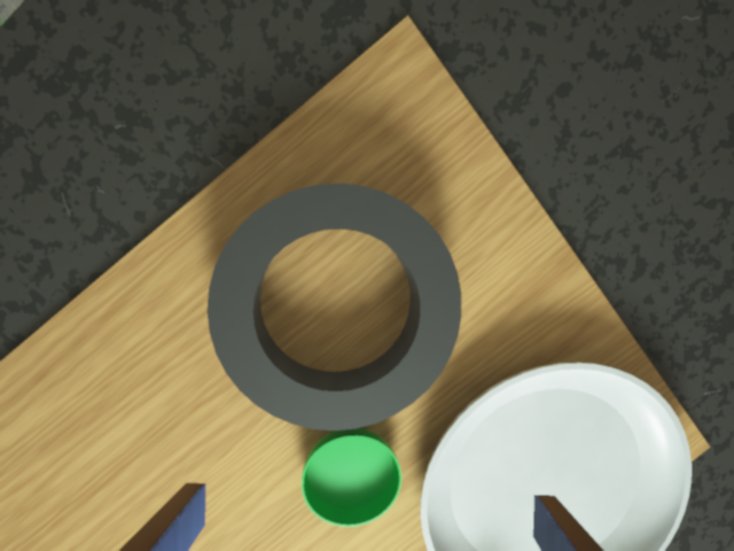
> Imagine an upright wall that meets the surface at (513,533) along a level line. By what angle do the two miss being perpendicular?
0°
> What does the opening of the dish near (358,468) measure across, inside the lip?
50 mm
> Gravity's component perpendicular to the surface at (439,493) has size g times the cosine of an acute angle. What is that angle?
27°
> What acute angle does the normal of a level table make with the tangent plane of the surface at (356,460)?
90°
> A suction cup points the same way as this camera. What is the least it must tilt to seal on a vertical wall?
78°
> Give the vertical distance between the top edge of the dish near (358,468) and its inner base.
11 mm
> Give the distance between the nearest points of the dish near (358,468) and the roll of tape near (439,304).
9 mm
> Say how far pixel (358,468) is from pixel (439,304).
104 mm
